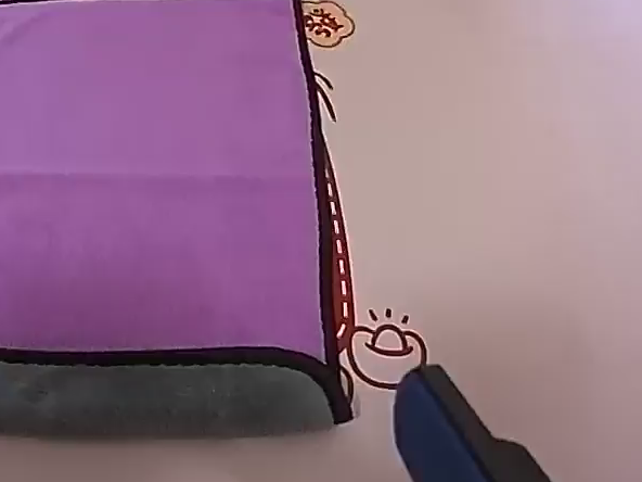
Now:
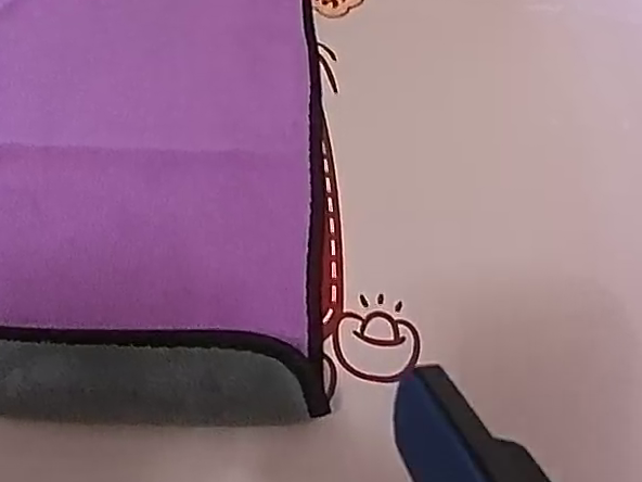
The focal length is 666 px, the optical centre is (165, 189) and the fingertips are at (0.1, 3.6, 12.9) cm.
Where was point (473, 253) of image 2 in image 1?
[469, 266]
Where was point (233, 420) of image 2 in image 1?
[260, 431]
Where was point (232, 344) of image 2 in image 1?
[258, 360]
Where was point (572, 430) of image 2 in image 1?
[563, 426]
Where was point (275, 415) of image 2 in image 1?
[300, 423]
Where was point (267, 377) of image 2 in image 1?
[291, 388]
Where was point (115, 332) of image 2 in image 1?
[143, 353]
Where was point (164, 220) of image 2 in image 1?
[178, 244]
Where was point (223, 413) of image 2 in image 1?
[251, 424]
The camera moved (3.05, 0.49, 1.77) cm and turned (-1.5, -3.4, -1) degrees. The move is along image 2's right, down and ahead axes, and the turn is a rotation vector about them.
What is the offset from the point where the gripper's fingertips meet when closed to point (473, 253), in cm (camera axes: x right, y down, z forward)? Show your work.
In image 1: (469, 266)
Lens distortion: large, but it mostly cancels out here
Corrected for the turn = (469, 266) rotated by (1.5, 3.4, 1) degrees = (516, 256)
Parallax in x = 516 − 473 = 43 px
Pixels from centre = 516 − 165 = 351 px
Depth = (focal length × move right − pixels from centre × move ahead) / parallax = (666 × 3.05 − 351 × 1.77) / 43 = (2031.3 − 621.27) / 43 = 1410.03 / 43 = 32.8 cm
Right of the camera ≈ 16.5 cm
Down from the camera ≈ 3.4 cm
From the fingertips = (right, down, depth) − fingertips = (16.5, 3.4, 32.8) − (0.1, 3.6, 12.9) = (16.4, -0.2, 19.9) cm
If I closed now, would that point be between the fingertips? no
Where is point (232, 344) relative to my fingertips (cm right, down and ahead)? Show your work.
In image 1: (258, 360)
Lens distortion: small
Corrected for the turn = (258, 360) rotated by (1.5, 3.4, 1) degrees = (295, 345)
Parallax in x = 295 − 232 = 63 px
Pixels from centre = 295 − 165 = 130 px
Depth = (focal length × move right − pixels from centre × move ahead) / parallax = (666 × 3.05 − 130 × 1.77) / 63 = (2031.3 − 230.1) / 63 = 1801.2 / 63 = 28.6 cm
Right of the camera ≈ 3.0 cm
Down from the camera ≈ 6.8 cm
From the fingertips = (right, down, depth) − fingertips = (3.0, 6.8, 28.6) − (0.1, 3.6, 12.9) = (2.9, 3.2, 15.7) cm
If I closed now, would that point be between the fingertips? no
